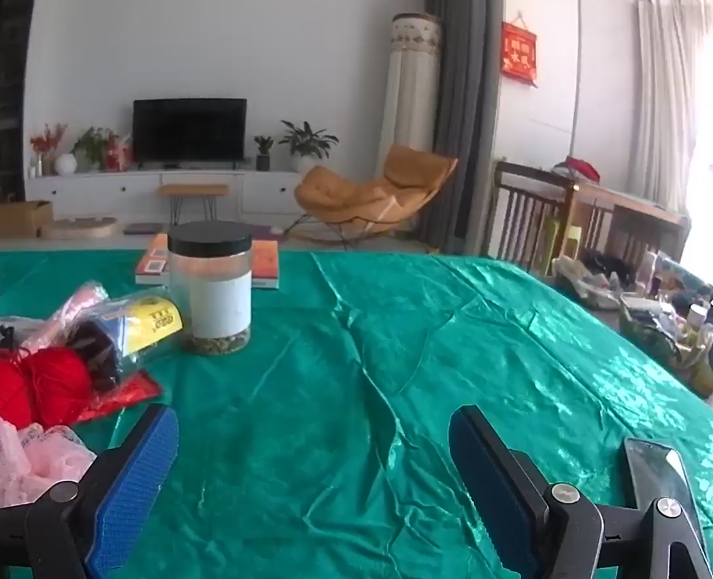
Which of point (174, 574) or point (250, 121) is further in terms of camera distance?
point (250, 121)

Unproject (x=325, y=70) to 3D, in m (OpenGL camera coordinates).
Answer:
(-0.196, 1.648, -2.715)

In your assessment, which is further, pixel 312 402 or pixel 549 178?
pixel 549 178

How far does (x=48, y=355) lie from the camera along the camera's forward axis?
0.695ft

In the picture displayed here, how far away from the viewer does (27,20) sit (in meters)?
1.78

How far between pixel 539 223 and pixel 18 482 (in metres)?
2.42

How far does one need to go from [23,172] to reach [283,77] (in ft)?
7.03

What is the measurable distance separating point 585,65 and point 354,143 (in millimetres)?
1952

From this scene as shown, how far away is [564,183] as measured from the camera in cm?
185.3

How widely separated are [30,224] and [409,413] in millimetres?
2908

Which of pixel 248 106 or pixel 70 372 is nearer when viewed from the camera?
pixel 70 372

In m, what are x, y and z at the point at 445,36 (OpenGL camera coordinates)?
(0.697, 1.829, -2.483)

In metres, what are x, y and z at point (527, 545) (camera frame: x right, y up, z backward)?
(0.036, -0.050, -0.063)

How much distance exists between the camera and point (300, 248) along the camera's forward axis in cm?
237.4

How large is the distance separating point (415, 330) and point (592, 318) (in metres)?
0.35

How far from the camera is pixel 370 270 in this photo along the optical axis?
66.3 cm

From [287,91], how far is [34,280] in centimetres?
267.3

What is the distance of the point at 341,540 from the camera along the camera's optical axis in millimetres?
206

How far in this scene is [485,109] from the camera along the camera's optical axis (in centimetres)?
236.1

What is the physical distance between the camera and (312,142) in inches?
111.63

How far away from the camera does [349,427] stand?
305 millimetres

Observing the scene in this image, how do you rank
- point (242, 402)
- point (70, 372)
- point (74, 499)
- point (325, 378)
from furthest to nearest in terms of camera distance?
point (325, 378), point (242, 402), point (70, 372), point (74, 499)

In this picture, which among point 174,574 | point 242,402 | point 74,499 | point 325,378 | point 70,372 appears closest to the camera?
point 74,499
